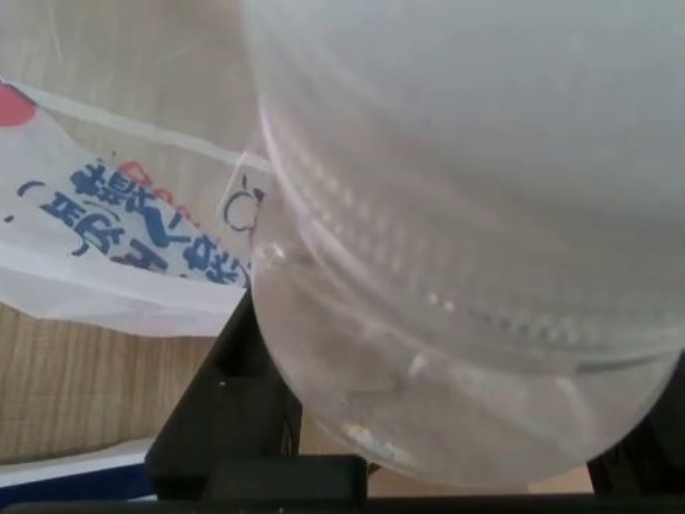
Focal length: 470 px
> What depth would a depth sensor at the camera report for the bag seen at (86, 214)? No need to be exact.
about 232 millimetres
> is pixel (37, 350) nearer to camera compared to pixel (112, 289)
no
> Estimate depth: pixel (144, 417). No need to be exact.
about 222 millimetres
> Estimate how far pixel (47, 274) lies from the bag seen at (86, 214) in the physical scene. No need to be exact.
about 95 millimetres
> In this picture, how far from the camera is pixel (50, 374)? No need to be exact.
about 206 millimetres
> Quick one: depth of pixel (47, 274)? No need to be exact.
about 147 millimetres
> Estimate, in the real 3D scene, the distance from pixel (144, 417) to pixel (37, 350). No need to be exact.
about 53 millimetres
